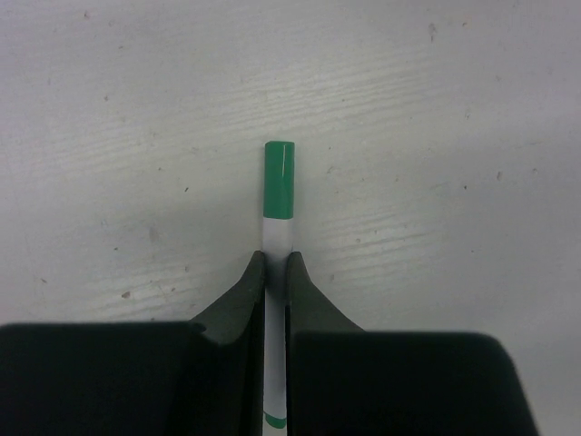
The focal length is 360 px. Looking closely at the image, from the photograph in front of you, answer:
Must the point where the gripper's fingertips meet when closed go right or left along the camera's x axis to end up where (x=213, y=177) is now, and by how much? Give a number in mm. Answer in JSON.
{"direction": "left", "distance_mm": 25}

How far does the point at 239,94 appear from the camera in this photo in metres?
0.142

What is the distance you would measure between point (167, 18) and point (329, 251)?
4.45 inches

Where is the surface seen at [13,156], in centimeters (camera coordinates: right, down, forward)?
(-11.0, -2.5, 13.6)

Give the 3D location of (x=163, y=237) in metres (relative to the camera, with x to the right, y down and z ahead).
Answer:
(-0.054, 0.007, 0.144)

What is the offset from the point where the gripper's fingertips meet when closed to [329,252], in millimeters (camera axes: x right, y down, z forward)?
(23, -10, 6)

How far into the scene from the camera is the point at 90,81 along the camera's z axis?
0.135m

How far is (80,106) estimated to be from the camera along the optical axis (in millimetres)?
136

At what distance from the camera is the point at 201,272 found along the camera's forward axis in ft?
0.485

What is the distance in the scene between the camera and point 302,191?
14.9 centimetres

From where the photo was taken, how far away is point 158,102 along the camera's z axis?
0.139 metres

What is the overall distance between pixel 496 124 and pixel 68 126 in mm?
178

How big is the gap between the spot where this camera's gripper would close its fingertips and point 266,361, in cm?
3.5

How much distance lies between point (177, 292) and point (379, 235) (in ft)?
0.294

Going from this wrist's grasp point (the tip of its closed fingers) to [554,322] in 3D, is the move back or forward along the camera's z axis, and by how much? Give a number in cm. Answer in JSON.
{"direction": "forward", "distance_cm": 2.2}

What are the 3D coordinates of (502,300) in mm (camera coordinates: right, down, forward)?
(97, 37, 165)

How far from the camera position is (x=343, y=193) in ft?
0.496

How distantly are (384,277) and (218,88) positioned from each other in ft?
0.349

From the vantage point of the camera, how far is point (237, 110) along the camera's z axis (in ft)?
0.467

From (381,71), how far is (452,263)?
9.0cm

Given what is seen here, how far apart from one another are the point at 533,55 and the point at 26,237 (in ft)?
0.739

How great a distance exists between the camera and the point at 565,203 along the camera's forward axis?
0.163m
